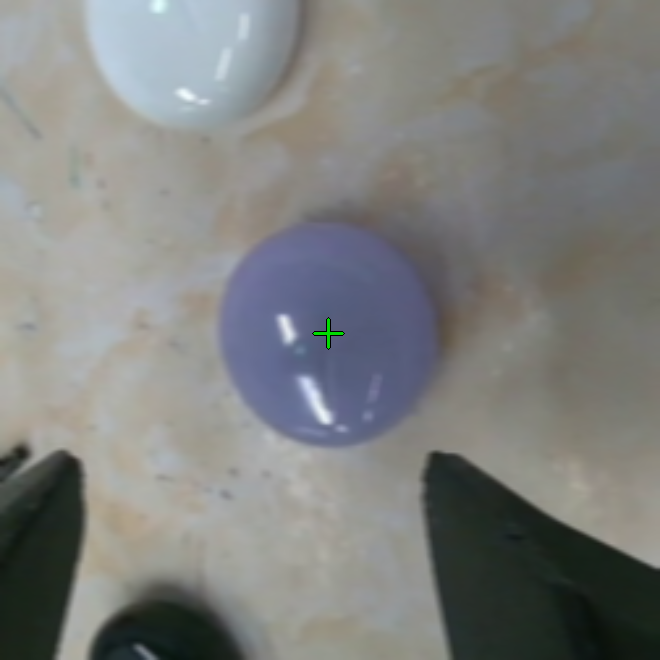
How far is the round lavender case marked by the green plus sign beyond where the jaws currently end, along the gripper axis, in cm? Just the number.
2.9
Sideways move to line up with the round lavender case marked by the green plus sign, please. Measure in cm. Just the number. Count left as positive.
-1.4
